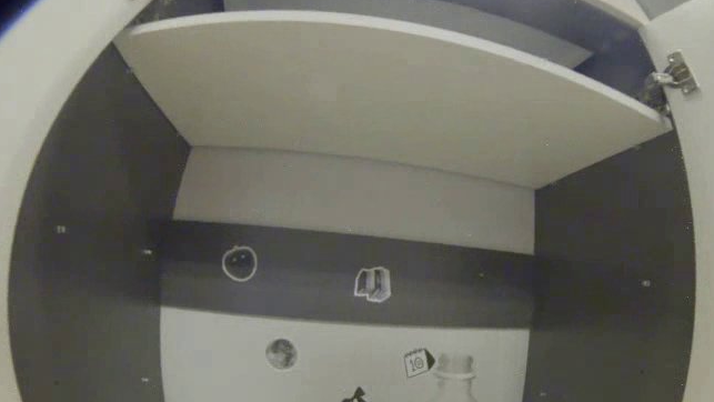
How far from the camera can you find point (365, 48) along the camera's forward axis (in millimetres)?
260

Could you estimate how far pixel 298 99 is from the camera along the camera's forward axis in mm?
342

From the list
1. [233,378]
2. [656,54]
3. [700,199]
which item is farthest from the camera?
[233,378]

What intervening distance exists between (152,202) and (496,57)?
1.240ft

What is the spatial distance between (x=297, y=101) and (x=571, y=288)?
1.286 ft

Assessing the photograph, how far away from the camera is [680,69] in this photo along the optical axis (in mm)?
215

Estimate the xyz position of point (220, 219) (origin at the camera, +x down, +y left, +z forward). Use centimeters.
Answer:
(1.9, 17.5, 43.3)

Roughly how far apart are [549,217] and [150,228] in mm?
510

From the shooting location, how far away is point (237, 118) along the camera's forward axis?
0.38 metres

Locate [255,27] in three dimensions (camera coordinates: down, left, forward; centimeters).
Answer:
(-15.8, 8.4, 24.0)

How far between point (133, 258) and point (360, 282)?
27.1cm

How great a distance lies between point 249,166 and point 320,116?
0.456ft

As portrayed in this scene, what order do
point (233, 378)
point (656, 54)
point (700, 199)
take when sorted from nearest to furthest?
1. point (700, 199)
2. point (656, 54)
3. point (233, 378)

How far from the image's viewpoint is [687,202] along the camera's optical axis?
0.686ft

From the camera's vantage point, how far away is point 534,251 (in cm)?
45.8

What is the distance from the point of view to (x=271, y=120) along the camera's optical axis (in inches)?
15.27

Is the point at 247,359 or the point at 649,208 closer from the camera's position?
the point at 649,208

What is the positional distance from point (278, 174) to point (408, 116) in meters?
0.19

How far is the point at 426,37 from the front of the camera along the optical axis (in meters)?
0.24

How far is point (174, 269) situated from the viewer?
406mm

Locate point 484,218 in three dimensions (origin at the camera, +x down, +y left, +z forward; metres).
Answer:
(0.023, -0.174, 0.464)

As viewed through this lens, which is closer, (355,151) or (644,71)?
(644,71)

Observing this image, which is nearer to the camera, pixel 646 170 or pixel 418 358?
pixel 646 170
